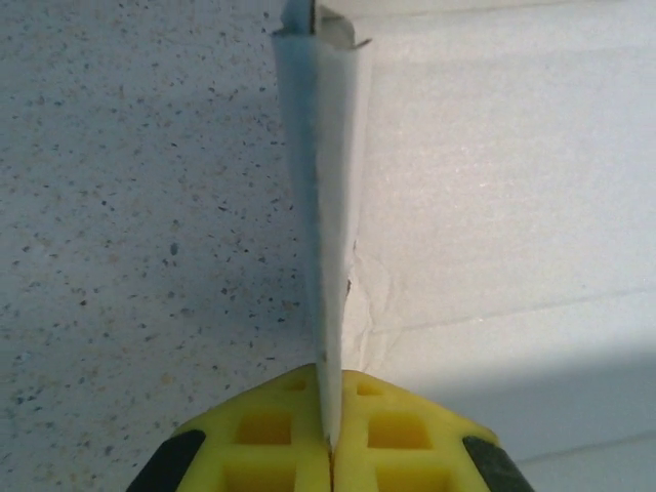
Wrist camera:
The camera is separated from the point at (396, 194) by 0.17 m.
From where the picture was taken, the point at (425, 216) is about 0.17 m away.
Looking through the camera, the point at (257, 32) is about 0.22 m away.
The point at (548, 314) has a depth from the camera of 0.15 m.
